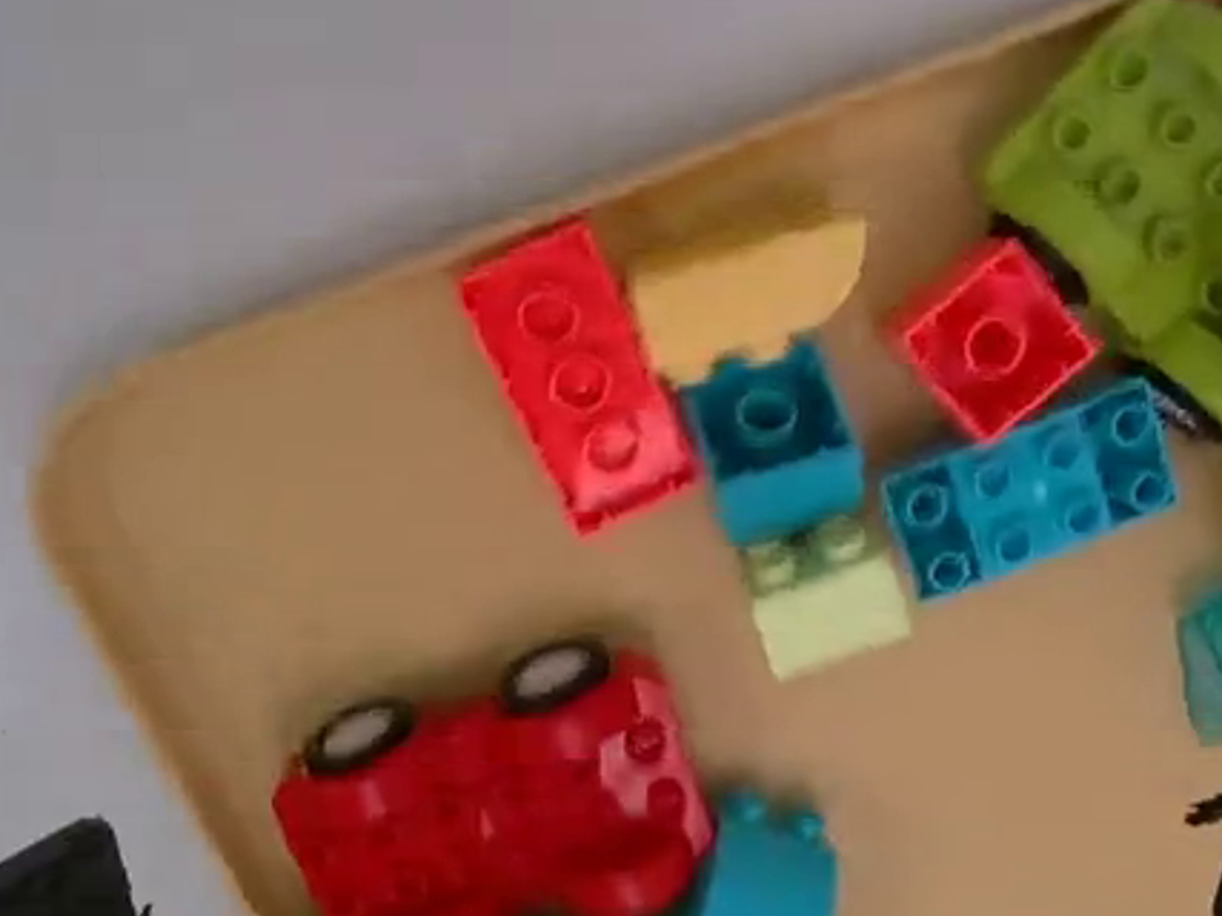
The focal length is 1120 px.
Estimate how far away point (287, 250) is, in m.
0.253
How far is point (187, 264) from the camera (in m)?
0.253
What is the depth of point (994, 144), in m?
0.254
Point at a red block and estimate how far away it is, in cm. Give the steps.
Position in the image: (553, 324)
Edges: (515, 248), (643, 504)
Size in pixels = √((643 - 515)² + (504 - 248)²) = 286 px
Actual size ≈ 6.4 cm
Distance = focal length × actual size / size in pixels = 1120 × 6.4 / 286 = 25.1 cm
